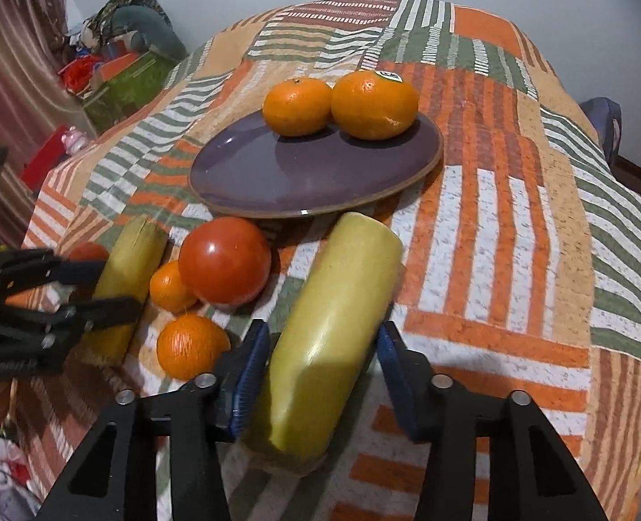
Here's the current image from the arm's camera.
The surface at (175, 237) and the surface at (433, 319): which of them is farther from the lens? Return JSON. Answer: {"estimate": "surface at (175, 237)"}
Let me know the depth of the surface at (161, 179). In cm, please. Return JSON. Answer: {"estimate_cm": 22.9}
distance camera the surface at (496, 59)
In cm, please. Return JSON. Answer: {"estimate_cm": 23.0}
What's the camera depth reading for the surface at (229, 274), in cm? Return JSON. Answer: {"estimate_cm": 12.3}
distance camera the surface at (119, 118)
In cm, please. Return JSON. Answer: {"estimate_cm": 103.7}
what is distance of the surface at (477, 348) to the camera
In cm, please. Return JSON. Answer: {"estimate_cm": 10.9}
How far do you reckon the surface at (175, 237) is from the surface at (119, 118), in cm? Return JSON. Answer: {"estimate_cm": 147.7}
